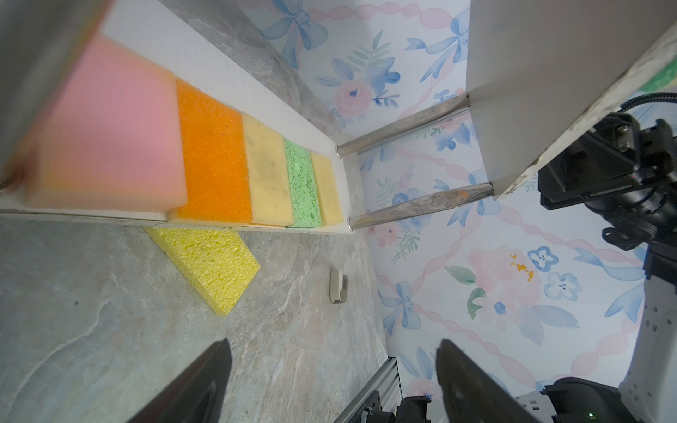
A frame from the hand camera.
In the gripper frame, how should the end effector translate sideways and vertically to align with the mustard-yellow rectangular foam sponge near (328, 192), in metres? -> You'd move 0.009 metres left and 0.062 metres down.
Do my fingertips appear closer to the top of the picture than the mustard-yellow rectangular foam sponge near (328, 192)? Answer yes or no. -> No.
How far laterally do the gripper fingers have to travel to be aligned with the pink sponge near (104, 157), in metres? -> 0.132 metres left, approximately.
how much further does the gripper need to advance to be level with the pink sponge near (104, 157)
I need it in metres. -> 0.073 metres ahead.
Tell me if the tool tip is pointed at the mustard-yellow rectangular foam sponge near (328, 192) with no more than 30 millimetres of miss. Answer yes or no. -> No
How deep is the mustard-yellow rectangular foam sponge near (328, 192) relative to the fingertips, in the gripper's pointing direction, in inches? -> 12.4 inches more.
